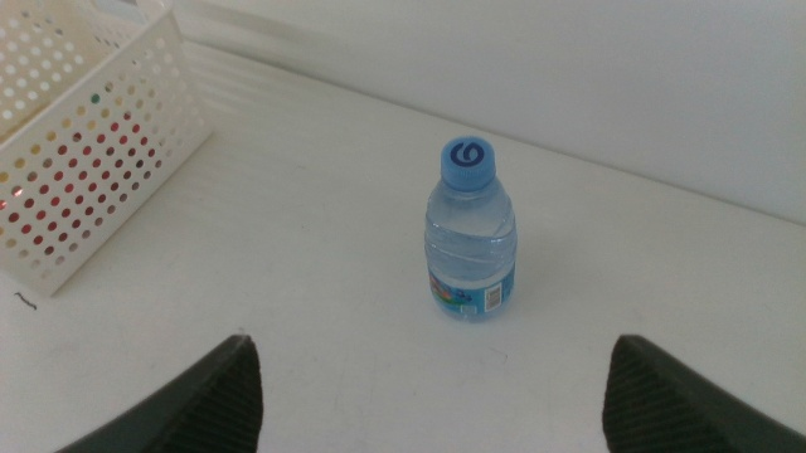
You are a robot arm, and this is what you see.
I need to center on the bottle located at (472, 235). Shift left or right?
The answer is right.
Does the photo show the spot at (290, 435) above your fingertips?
No.
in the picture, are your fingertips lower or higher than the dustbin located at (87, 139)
The fingertips are lower in the picture.
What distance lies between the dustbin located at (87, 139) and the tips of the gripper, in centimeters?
About 44.4 centimeters from the dustbin located at (87, 139).
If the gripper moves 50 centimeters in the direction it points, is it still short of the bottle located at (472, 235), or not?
no
